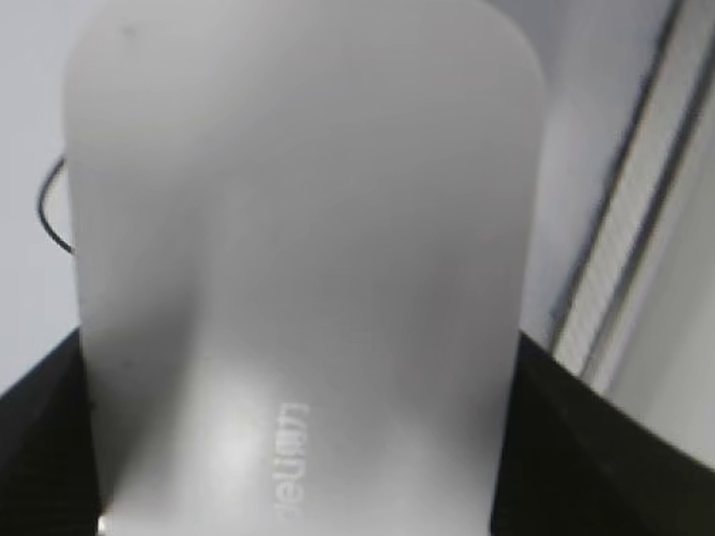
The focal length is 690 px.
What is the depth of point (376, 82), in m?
0.087
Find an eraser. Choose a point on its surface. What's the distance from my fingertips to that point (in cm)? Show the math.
Where the fingertips would meet: at (291, 364), depth ≈ 12.1 cm
Eraser: at (301, 159), depth ≈ 9.0 cm
Forward = object depth - fingertip depth = 9.0 - 12.1 = -3.1 cm
Right of the fingertips ≈ 0.2 cm
Down from the fingertips ≈ -3.3 cm
Distance = √(forward² + right² + down²) = √((-3.1)² + 0.2² + (-3.3)²) = 4.5 cm
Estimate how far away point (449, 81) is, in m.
0.087
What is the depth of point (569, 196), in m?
0.202
